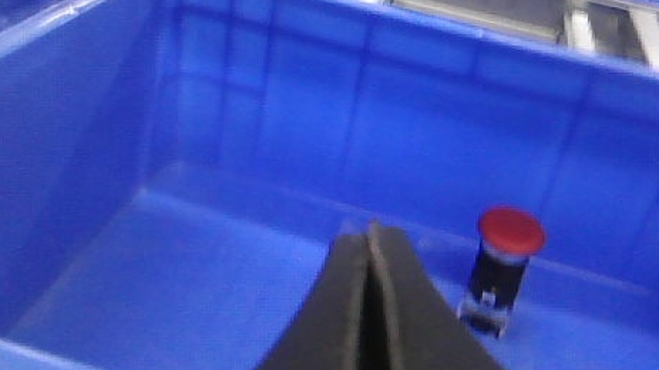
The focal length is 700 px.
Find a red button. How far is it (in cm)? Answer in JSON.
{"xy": [510, 231], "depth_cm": 40.2}
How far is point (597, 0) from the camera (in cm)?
109.1
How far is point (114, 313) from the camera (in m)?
0.391
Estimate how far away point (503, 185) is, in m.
0.468
